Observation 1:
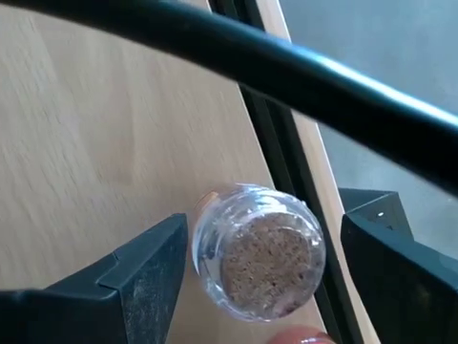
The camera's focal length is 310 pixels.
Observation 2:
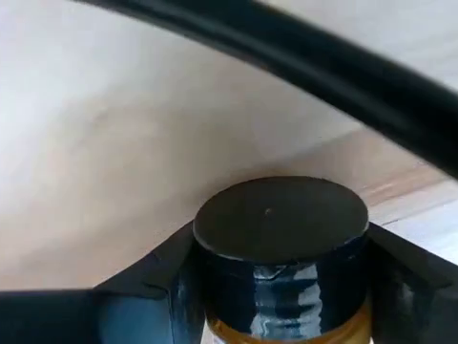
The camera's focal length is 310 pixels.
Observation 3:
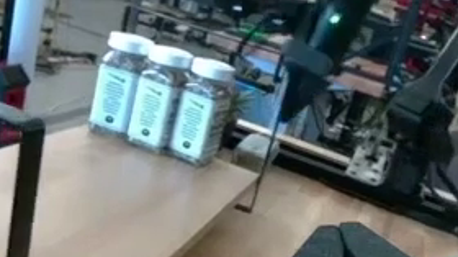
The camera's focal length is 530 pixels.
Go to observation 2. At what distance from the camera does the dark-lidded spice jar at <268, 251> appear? Approx. 0.069 metres.
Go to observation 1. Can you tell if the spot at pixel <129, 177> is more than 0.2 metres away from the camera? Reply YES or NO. NO.
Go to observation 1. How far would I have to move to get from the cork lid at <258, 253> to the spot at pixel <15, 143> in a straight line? Approx. 0.106 metres.
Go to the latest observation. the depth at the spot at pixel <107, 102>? Approx. 0.578 metres.
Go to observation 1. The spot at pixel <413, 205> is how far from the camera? Approx. 1.095 metres.
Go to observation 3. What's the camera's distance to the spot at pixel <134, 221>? Approx. 0.424 metres.
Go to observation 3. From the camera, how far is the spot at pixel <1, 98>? Approx. 2.399 metres.
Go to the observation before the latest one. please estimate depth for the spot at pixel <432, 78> Approx. 0.094 metres.
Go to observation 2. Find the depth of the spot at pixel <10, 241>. Approx. 0.116 metres.
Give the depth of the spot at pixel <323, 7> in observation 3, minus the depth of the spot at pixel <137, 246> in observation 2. 0.475 metres.
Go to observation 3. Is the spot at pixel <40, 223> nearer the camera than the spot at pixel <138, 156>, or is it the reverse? The spot at pixel <40, 223>.
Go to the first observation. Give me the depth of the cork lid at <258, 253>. Approx. 0.095 metres.
